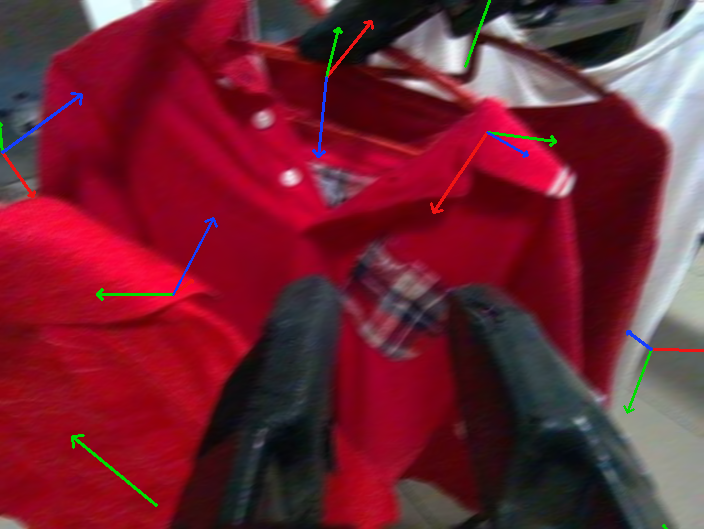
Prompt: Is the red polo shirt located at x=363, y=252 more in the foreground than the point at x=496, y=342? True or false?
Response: false

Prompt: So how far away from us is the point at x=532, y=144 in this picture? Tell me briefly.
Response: Depth: 22.3 cm.

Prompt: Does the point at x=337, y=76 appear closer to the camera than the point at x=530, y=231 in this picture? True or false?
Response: false

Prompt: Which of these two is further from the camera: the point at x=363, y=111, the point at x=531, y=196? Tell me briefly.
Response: The point at x=363, y=111, I'd say.

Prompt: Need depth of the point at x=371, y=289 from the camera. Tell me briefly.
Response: The point at x=371, y=289 sits about 30.3 cm away.

